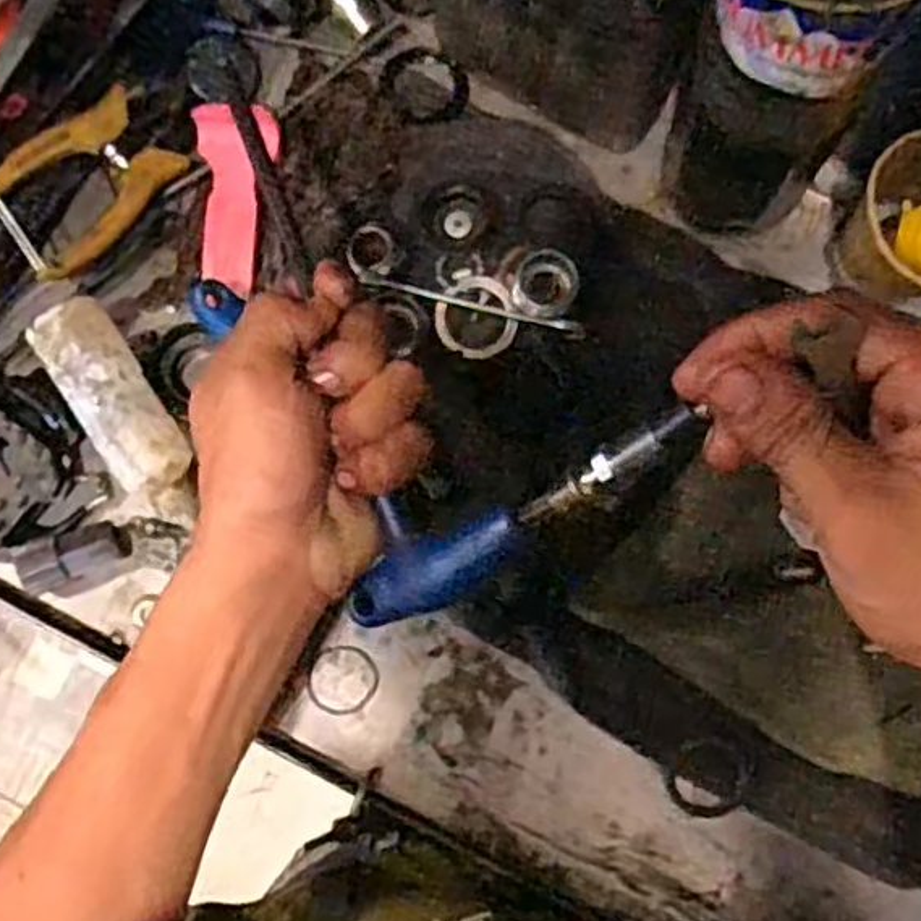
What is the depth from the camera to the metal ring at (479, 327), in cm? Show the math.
Edge pixels: (433, 325), (520, 325)
True size across the view ≈ 4.7 cm
Size in the image = 520 - 433 = 87 px
Focal length ≈ 1000 px
Distance = focal length · true size / size in the image = 1000 · 4.7 / 87 = 54.0 cm
